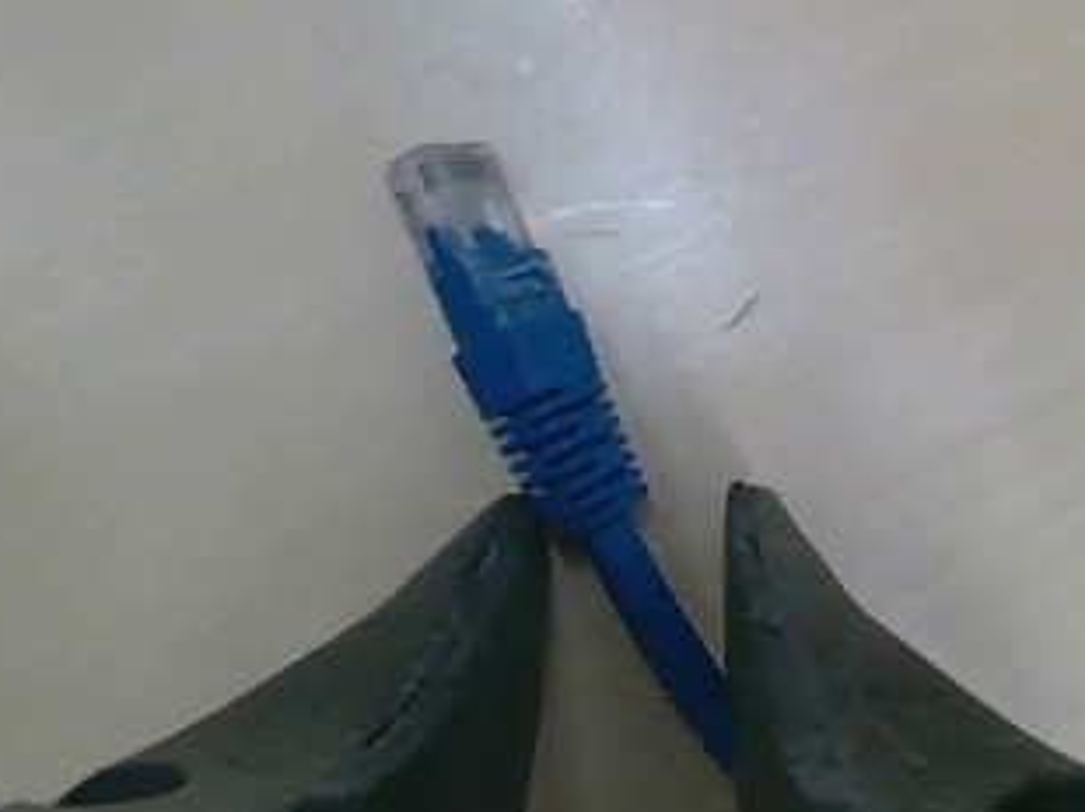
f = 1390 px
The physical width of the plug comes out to 1.3cm.
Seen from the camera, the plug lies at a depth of 13.7cm.
